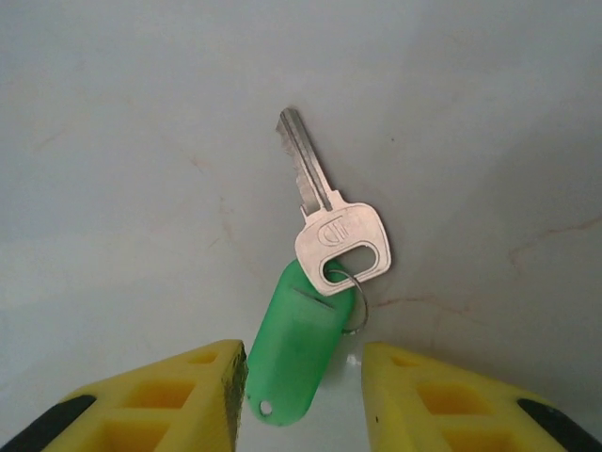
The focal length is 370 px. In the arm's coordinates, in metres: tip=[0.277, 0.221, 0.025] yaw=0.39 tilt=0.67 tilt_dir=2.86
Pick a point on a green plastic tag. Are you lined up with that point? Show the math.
Green plastic tag: pixel (299, 344)
Where the gripper would land if lowered vertically: (313, 351)
Gap right in the picture ≈ -0.004 m
Gap up in the picture ≈ 0.002 m
Picture right, in the arm's axes = (cos(yaw), sin(yaw)) = (cos(0.39), sin(0.39)) = (0.925, 0.380)
Picture up, in the arm's axes = (-sin(yaw), cos(yaw)) = (-0.380, 0.925)
Move = gap right * picture right + gap up * picture up = -0.004 * (0.925, 0.380) + 0.002 * (-0.380, 0.925) = (-0.004, 0.000) m
New position = tip + move = (0.277, 0.221) + (-0.004, 0.000) = (0.273, 0.221) m
Distance to move = sqrt((-0.004)^2 + 0.000^2) = 0.004 m
Lined up (within 0.02 m)? 0.004 < 0.02, so yes
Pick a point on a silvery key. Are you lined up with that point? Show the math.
Silvery key: pixel (320, 212)
Where the gripper would land if lowered vertically: (313, 351)
Gap right in the picture ≈ -0.001 m
Gap up in the picture ≈ 0.037 m
Picture right, in the arm's axes = (cos(yaw), sin(yaw)) = (cos(0.39), sin(0.39)) = (0.925, 0.380)
Picture up, in the arm's axes = (-sin(yaw), cos(yaw)) = (-0.380, 0.925)
Move = gap right * picture right + gap up * picture up = -0.001 * (0.925, 0.380) + 0.037 * (-0.380, 0.925) = (-0.015, 0.034) m
New position = tip + move = (0.277, 0.221) + (-0.015, 0.034) = (0.262, 0.255) m
Distance to move = sqrt((-0.015)^2 + 0.034^2) = 0.037 m
Lined up (within 0.02 m)? 0.037 >= 0.02, so no
